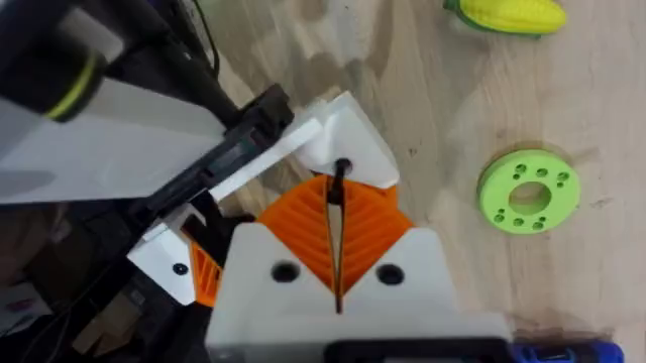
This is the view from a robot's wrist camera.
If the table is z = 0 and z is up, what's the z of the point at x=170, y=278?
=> 19.0 cm
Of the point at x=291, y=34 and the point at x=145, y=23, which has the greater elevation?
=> the point at x=145, y=23
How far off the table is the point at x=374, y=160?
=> 17.0 cm
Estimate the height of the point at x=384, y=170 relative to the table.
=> 16.9 cm
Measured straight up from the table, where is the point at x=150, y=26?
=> 17.4 cm
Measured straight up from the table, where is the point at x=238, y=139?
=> 19.3 cm
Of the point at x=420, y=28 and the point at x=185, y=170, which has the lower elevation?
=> the point at x=420, y=28
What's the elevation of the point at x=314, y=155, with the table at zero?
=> 17.5 cm
